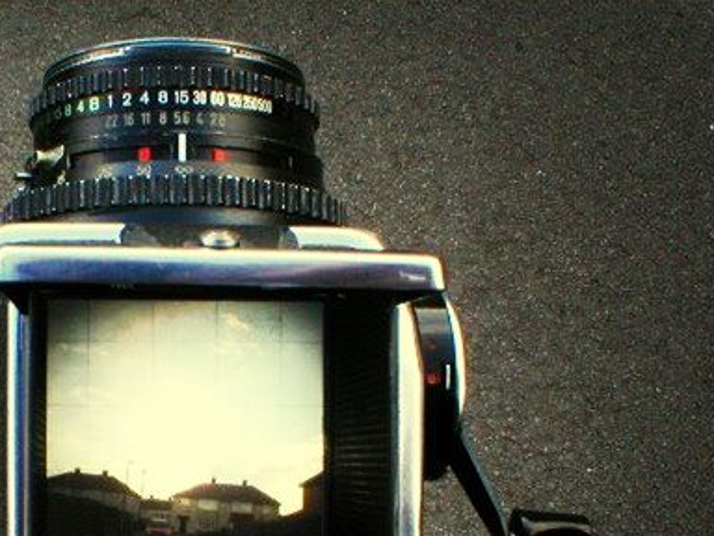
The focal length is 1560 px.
In the real world, the longest dimension of the focus ring at (175,196) is about 7 cm.
